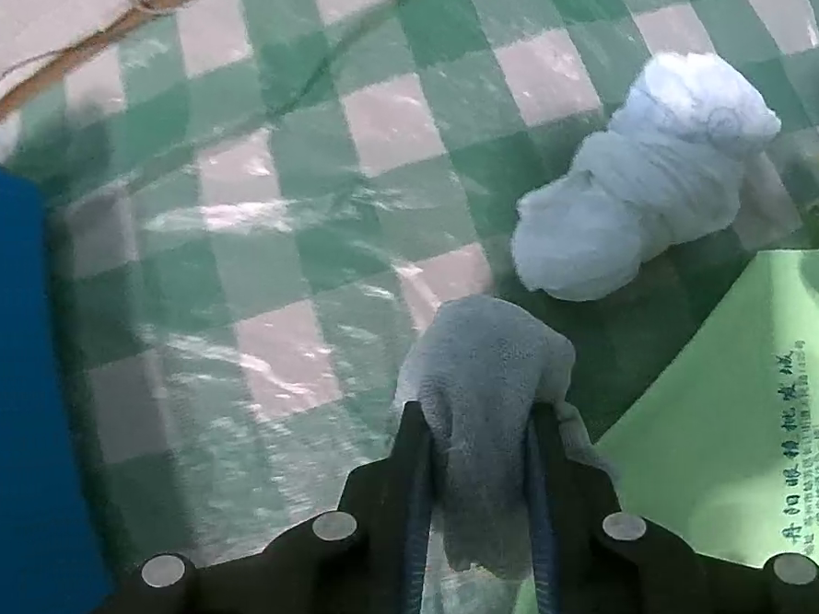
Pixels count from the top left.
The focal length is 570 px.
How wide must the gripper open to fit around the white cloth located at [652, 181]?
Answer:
About 4.3 cm across.
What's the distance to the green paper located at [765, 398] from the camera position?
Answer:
That's 16.8 cm.
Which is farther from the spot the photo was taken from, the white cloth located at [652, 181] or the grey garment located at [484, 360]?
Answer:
My answer is the white cloth.
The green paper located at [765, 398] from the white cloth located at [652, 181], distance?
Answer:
Straight line: 8.5 cm.
